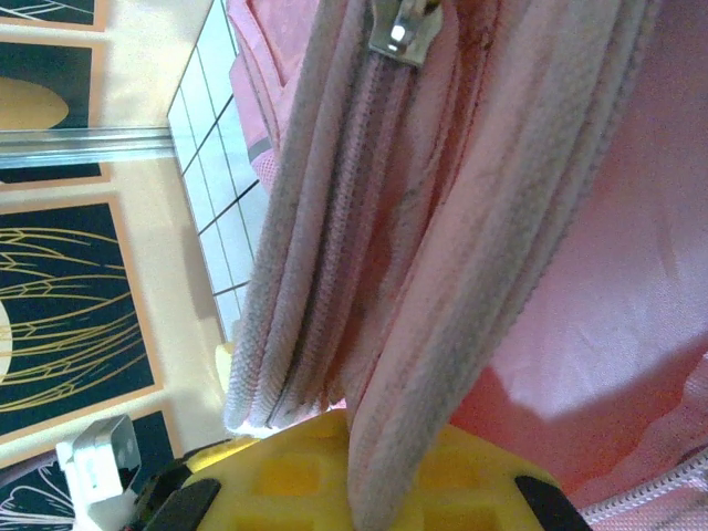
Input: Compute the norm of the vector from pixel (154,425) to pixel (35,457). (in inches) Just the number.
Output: 6.2
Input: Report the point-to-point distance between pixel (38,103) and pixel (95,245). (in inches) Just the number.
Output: 8.5
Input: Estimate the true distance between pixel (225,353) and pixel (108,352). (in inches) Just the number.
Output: 9.0
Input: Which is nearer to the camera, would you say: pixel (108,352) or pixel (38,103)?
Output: pixel (38,103)
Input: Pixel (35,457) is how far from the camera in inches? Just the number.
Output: 24.2
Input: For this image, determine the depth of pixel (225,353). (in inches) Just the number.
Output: 23.4
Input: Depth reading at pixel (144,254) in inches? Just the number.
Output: 28.6
